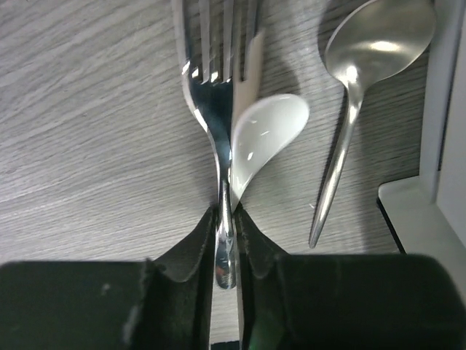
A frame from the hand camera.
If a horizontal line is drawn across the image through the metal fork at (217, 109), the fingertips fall below it.
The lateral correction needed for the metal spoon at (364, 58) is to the right.
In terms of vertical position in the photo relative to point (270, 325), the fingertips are further up.
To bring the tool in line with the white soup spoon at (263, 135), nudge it right.
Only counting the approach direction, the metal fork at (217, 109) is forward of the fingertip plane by 0.005 m.
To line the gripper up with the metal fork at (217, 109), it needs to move 0.003 m to the left.
